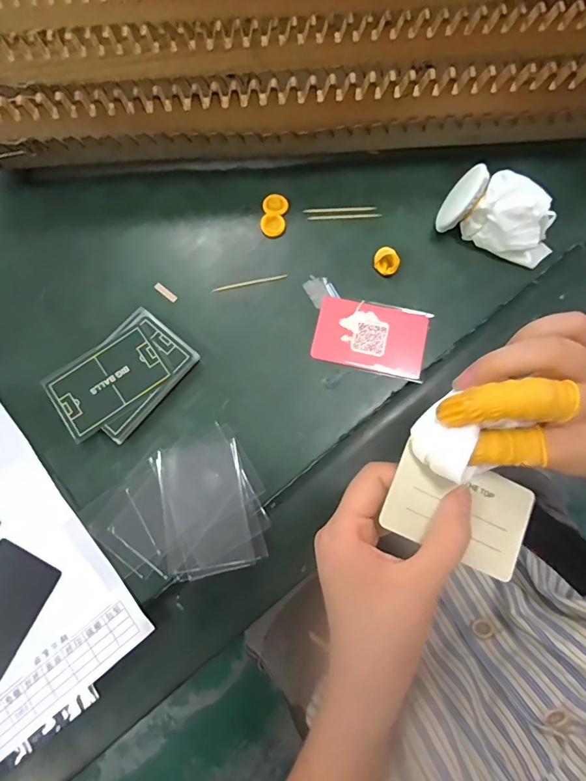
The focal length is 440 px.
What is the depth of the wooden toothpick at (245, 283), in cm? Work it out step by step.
Edges: (212, 291), (287, 275)
Physical size: about 6.3 cm
Size in pixels = sqrt((287 - 212)^2 + (291 - 275)^2) = 77 px
Distance = focal length * physical size / size in pixels = 440 * 6.3 / 77 = 36.0 cm
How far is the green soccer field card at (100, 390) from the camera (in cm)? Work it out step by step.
Edges: (58, 414), (156, 350)
Physical size: about 8.9 cm
Size in pixels = sqrt((156 - 58)^2 + (414 - 350)^2) = 117 px
Distance = focal length * physical size / size in pixels = 440 * 8.9 / 117 = 33.5 cm
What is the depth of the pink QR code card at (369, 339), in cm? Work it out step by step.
Edges: (316, 324), (424, 349)
Physical size: about 8.8 cm
Size in pixels = sqrt((424 - 316)^2 + (349 - 324)^2) = 111 px
Distance = focal length * physical size / size in pixels = 440 * 8.8 / 111 = 34.9 cm
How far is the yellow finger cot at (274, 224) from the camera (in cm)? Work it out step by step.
Edges: (259, 226), (286, 226)
Physical size: about 2.2 cm
Size in pixels = 286 - 259 = 27 px
Distance = focal length * physical size / size in pixels = 440 * 2.2 / 27 = 35.9 cm
